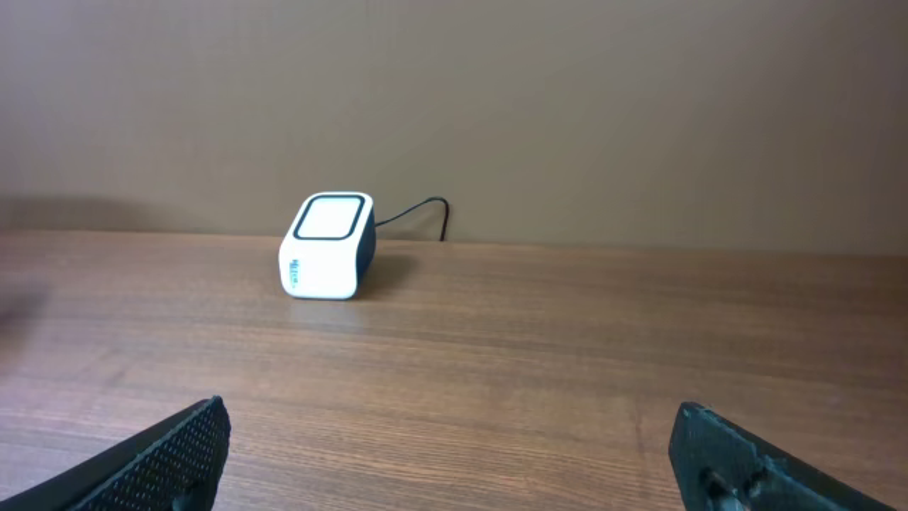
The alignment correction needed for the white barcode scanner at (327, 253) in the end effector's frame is 13 centimeters to the left and 13 centimeters down.
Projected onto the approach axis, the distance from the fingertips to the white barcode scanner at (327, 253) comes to 38 centimeters.
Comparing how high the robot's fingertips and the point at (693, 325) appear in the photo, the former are lower.
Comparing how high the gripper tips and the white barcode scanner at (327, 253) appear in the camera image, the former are lower.
